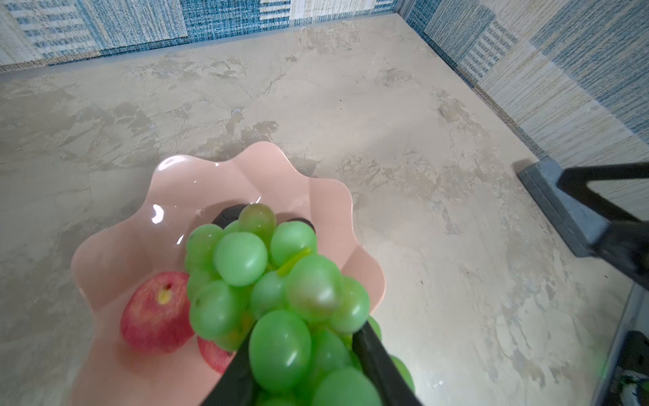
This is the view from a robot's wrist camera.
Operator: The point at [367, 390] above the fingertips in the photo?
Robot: No.
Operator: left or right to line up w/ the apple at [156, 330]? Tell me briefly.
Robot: The apple at [156, 330]? left.
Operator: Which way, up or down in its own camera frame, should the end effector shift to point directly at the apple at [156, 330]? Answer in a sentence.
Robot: Go down.
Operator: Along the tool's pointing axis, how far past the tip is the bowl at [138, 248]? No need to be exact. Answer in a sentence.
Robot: It's 10cm.
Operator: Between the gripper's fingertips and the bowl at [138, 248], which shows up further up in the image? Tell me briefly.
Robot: The bowl at [138, 248] is further up in the image.
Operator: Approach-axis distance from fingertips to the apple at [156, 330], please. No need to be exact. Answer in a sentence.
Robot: The apple at [156, 330] is 4cm ahead.
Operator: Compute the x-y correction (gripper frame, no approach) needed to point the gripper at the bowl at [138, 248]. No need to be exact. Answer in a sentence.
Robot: It's 16cm to the left and 4cm down in the gripper's frame.
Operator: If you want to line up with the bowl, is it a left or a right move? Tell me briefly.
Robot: Left for the bowl.
